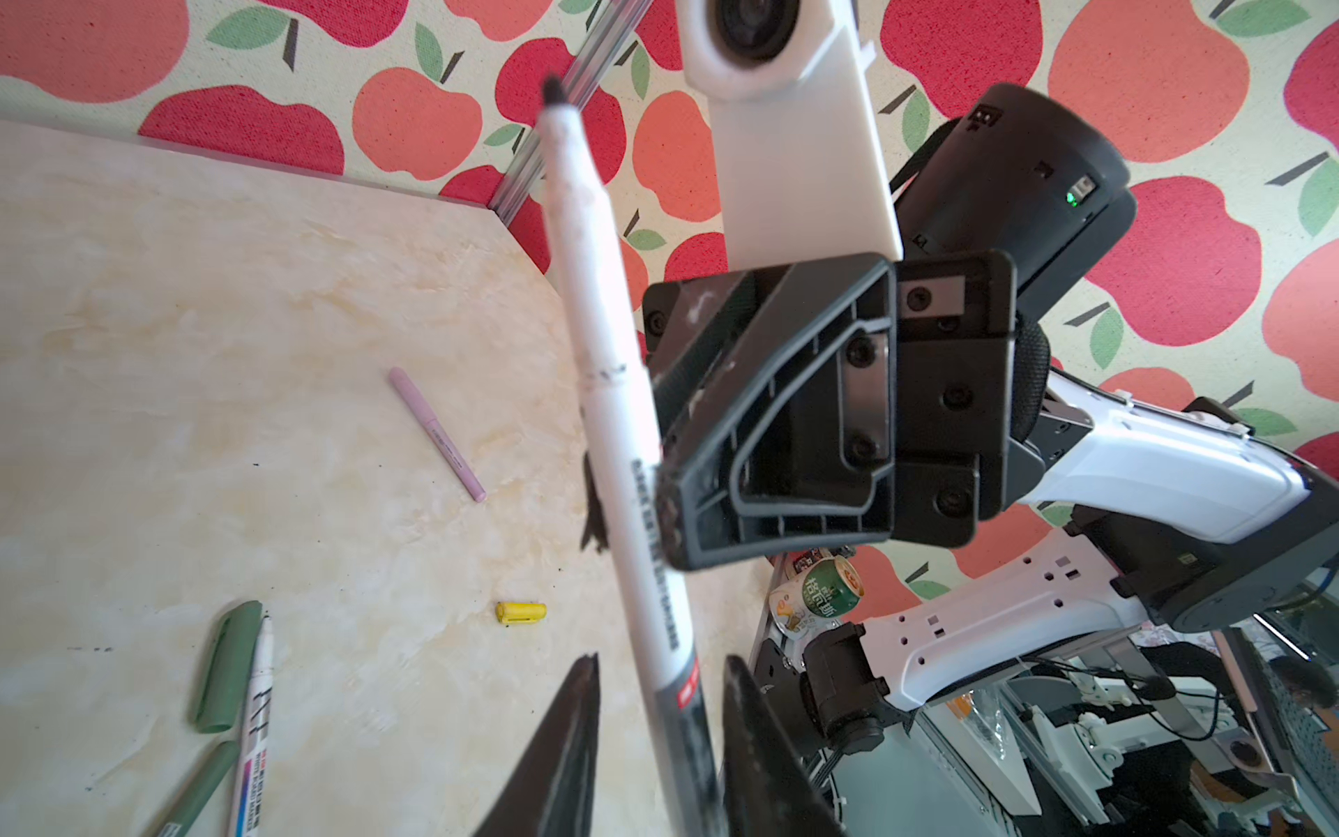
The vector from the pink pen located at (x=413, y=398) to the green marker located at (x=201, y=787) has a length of 0.27 m.
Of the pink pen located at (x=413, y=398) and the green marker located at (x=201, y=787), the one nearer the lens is the green marker.
